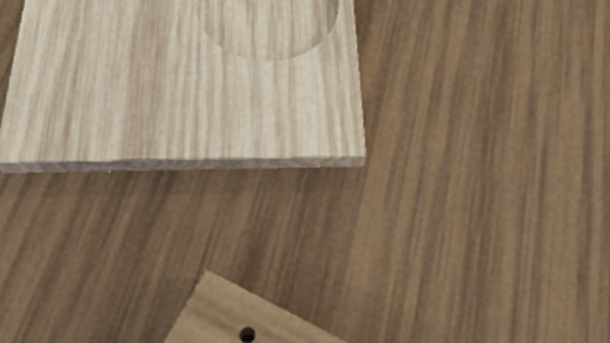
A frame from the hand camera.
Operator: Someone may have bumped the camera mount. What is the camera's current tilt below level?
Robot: 67°.
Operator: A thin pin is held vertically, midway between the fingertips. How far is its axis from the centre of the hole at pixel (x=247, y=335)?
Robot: 4 cm.
